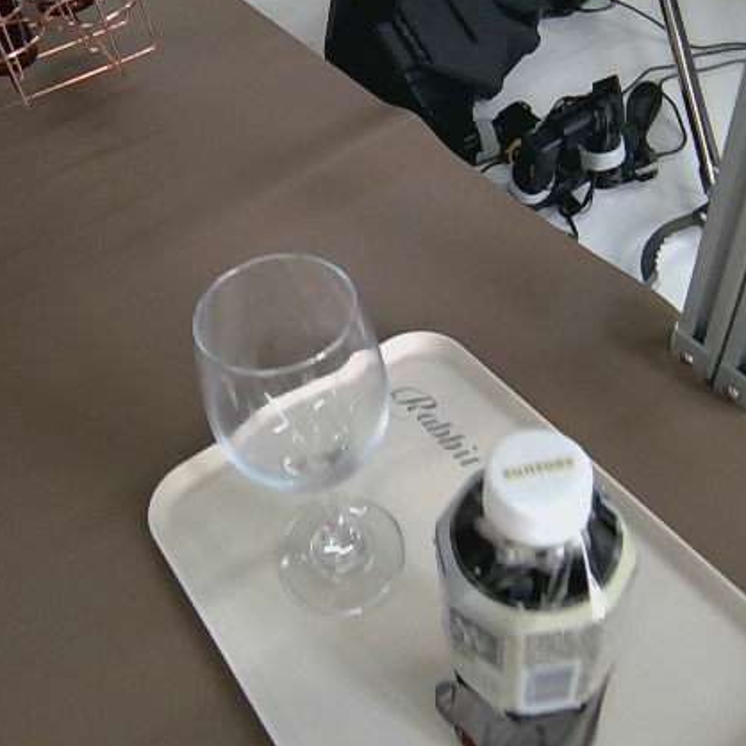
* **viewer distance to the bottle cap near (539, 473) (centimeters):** 27.0
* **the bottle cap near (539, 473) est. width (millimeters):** 35
